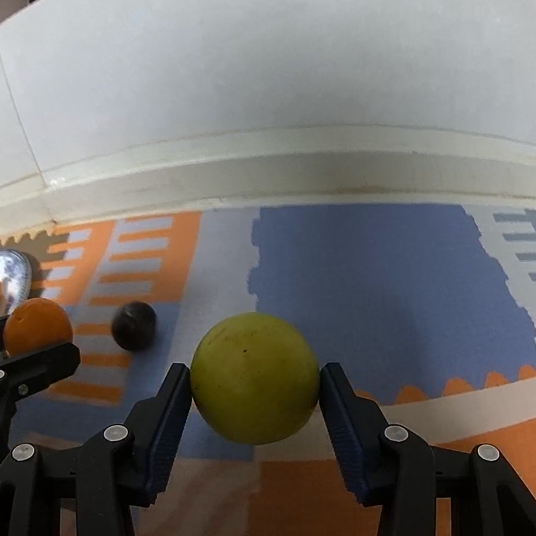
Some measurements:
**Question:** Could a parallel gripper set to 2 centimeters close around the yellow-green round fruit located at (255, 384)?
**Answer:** Nope

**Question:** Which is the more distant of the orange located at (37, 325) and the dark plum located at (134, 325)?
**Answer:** The dark plum

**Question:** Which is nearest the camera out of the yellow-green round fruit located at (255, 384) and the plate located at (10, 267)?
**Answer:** The yellow-green round fruit

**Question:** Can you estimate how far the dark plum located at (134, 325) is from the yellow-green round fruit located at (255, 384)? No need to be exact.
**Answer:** 11 centimeters

